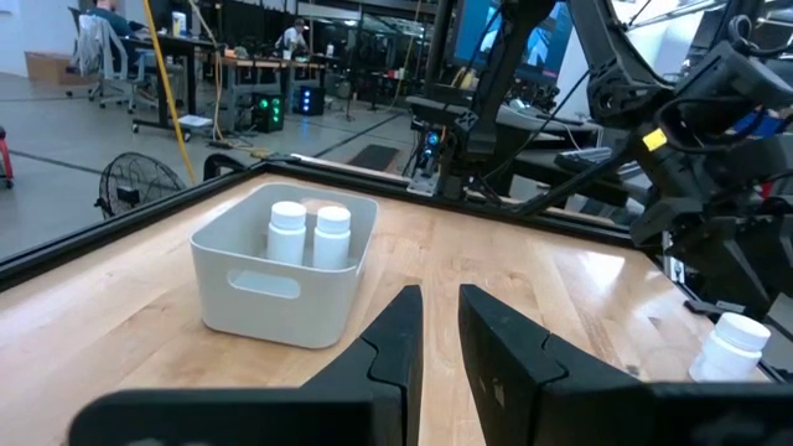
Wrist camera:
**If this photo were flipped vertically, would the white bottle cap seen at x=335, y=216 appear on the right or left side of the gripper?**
Left

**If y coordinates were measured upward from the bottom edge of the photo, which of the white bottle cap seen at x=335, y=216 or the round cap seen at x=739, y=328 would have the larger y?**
The white bottle cap

